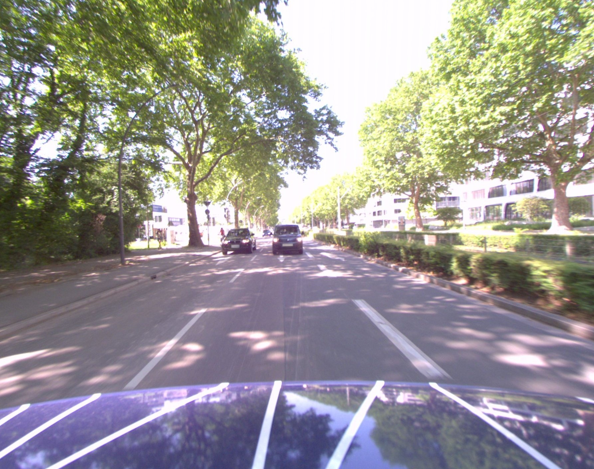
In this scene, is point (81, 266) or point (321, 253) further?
point (321, 253)

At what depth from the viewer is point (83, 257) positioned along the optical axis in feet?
52.4

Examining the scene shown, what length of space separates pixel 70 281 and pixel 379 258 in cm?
1237

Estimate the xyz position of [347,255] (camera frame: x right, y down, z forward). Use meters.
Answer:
(2.73, 1.16, 16.98)

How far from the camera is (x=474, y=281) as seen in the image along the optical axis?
7491mm

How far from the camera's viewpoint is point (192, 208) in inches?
998

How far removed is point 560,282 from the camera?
528cm

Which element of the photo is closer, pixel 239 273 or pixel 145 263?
pixel 239 273

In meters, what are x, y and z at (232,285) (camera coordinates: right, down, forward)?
(-2.00, 1.55, 9.12)

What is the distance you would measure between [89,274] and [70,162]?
4.41m

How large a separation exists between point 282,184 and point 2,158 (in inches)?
1722

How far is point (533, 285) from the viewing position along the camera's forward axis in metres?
5.76

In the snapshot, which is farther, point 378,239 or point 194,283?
point 378,239

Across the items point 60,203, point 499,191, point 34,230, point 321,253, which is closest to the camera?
point 34,230

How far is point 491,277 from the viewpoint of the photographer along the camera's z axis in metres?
6.84

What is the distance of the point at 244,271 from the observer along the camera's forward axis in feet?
39.0

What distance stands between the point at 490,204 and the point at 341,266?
62186mm

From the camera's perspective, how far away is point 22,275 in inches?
436

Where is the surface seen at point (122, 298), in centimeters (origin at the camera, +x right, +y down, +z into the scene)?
(-478, 174, 794)

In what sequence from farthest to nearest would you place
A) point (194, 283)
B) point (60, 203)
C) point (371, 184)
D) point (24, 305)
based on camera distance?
point (371, 184) → point (60, 203) → point (194, 283) → point (24, 305)

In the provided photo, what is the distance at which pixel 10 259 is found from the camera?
456 inches

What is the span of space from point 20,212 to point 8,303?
826cm

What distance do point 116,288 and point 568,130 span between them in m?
34.0
